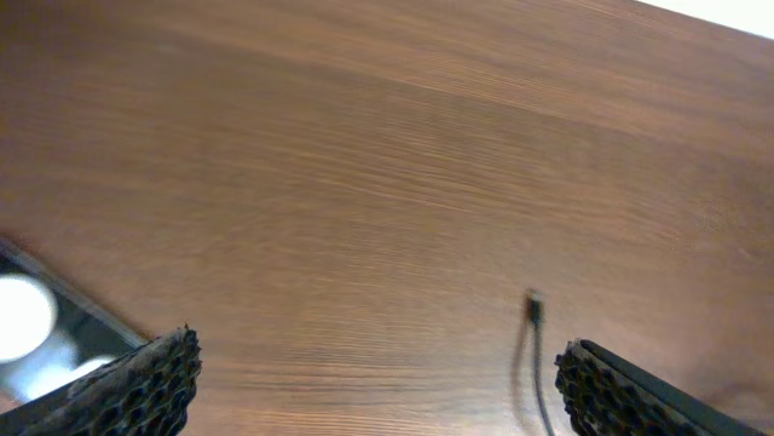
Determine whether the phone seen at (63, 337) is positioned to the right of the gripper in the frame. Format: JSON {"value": false}
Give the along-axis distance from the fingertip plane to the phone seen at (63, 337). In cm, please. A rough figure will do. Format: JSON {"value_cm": 13}
